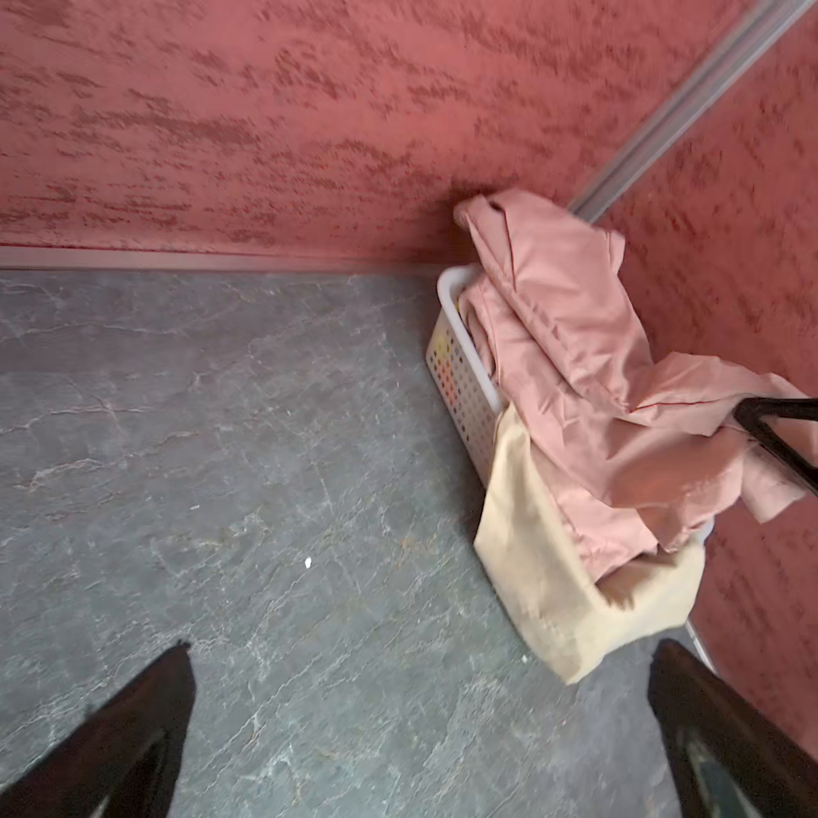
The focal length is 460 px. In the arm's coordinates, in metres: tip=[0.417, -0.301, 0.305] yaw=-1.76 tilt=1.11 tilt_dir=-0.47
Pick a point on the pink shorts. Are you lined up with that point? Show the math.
Pink shorts: pixel (572, 367)
Spot straight below the gripper: (200, 707)
Error right in the image ≈ 0.225 m
Error up in the image ≈ 0.235 m
Image right, in the arm's axes = (cos(yaw), sin(yaw)) = (cos(-1.76), sin(-1.76)) = (-0.188, -0.982)
Image up, in the arm's axes = (-sin(yaw), cos(yaw)) = (0.982, -0.188)
Move = error right · image right + error up · image up = 0.225 · (-0.188, -0.982) + 0.235 · (0.982, -0.188) = (0.188, -0.265) m
New position = tip + move = (0.417, -0.301) + (0.188, -0.265) = (0.605, -0.566) m
Length of the move = √(0.188² + (-0.265)²) = 0.325 m
Lined up (within 0.02 m)? 0.325 ≥ 0.02, so no
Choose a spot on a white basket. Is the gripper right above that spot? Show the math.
White basket: pixel (456, 376)
Spot straight below the gripper: (200, 707)
Error right in the image ≈ 0.179 m
Error up in the image ≈ 0.280 m
Image right, in the arm's axes = (cos(yaw), sin(yaw)) = (cos(-1.76), sin(-1.76)) = (-0.188, -0.982)
Image up, in the arm's axes = (-sin(yaw), cos(yaw)) = (0.982, -0.188)
Move = error right · image right + error up · image up = 0.179 · (-0.188, -0.982) + 0.280 · (0.982, -0.188) = (0.241, -0.228) m
New position = tip + move = (0.417, -0.301) + (0.241, -0.228) = (0.658, -0.529) m
Length of the move = √(0.241² + (-0.228)²) = 0.332 m
Lined up (within 0.02 m)? 0.332 ≥ 0.02, so no
